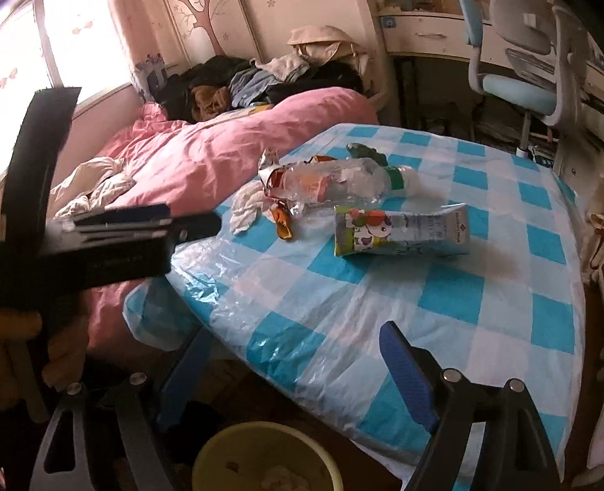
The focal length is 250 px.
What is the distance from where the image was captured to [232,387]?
51.1 centimetres

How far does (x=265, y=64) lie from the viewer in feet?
2.848

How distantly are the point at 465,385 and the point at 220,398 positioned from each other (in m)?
0.576

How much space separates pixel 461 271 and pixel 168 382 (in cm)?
23.7

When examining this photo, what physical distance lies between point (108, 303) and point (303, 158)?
1.289 feet

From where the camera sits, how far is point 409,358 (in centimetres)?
8.2

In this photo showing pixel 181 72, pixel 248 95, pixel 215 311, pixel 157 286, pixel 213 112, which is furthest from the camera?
pixel 181 72

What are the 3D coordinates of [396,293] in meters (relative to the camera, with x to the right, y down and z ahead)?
(0.081, 0.040, 0.201)

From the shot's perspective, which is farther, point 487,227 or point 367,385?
point 487,227

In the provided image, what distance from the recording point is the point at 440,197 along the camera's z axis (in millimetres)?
282

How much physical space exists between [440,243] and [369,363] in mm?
112

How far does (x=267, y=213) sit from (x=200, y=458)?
37.3 cm

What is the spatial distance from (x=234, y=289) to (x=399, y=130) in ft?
1.474

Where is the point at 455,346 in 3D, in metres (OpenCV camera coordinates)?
(0.117, 0.073, 0.151)

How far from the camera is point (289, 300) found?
0.219 m

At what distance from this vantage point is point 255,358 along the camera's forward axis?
190 mm

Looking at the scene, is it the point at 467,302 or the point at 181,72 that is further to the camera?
the point at 181,72

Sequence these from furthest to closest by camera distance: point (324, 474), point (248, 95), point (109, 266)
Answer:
1. point (248, 95)
2. point (324, 474)
3. point (109, 266)

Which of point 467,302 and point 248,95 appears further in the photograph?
point 248,95

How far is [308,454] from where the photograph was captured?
1.167 ft

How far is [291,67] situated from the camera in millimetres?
784

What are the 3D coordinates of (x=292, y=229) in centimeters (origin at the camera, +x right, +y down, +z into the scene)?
(-1.1, -1.8, 29.3)

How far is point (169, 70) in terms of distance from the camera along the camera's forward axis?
118.8 centimetres
